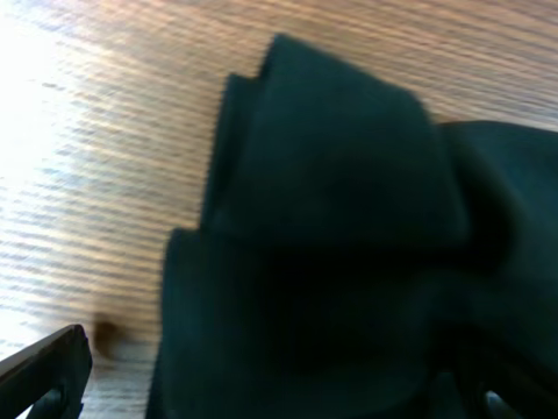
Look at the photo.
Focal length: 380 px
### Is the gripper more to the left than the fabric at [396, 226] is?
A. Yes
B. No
A

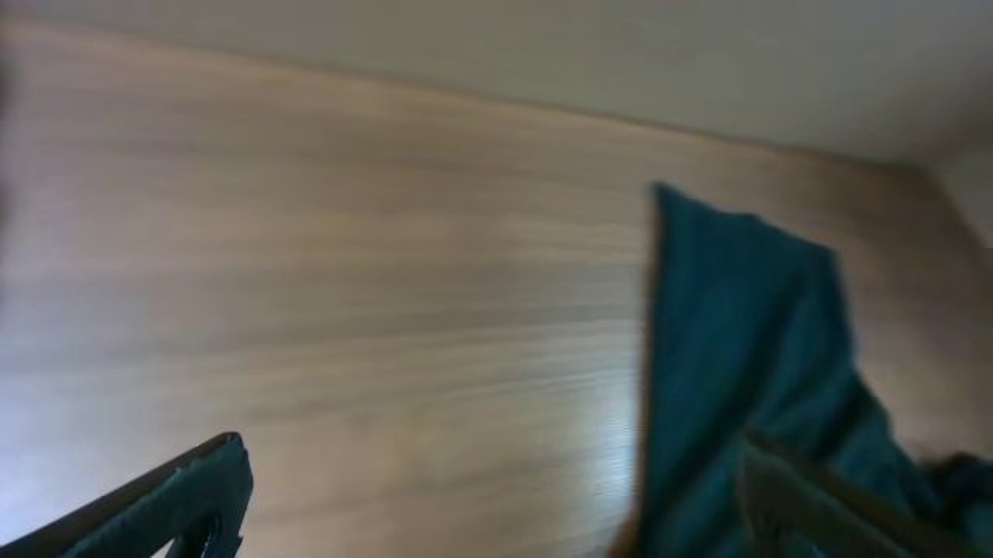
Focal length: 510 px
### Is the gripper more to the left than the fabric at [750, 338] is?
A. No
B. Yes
B

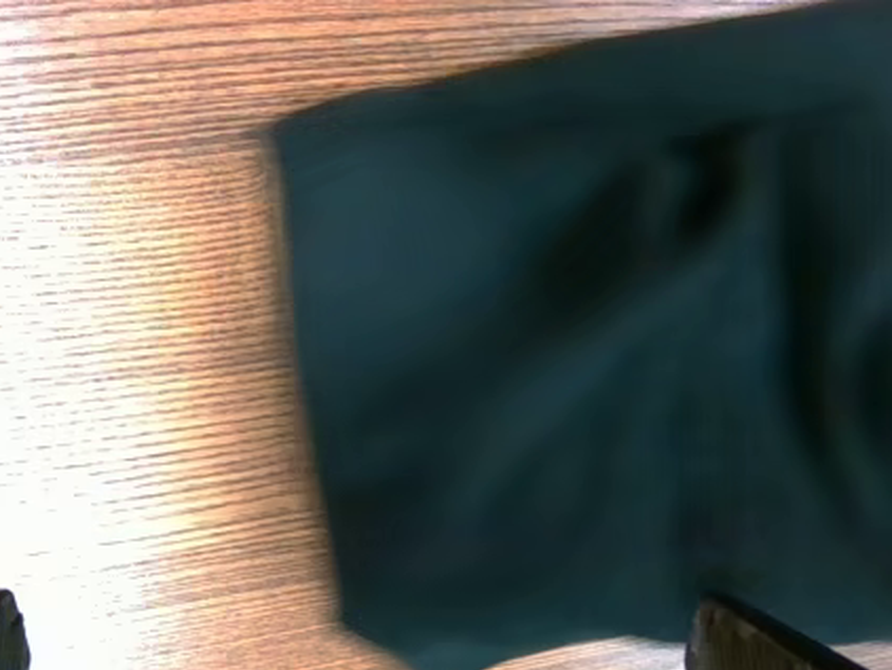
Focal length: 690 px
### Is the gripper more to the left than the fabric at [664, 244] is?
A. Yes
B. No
A

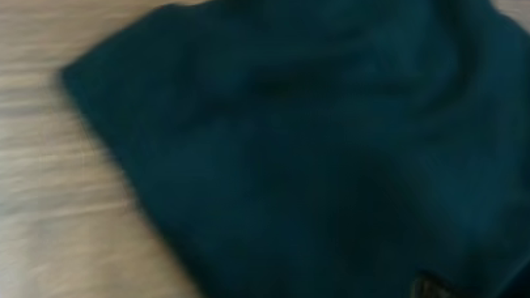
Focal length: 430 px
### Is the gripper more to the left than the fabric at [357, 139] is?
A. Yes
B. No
A

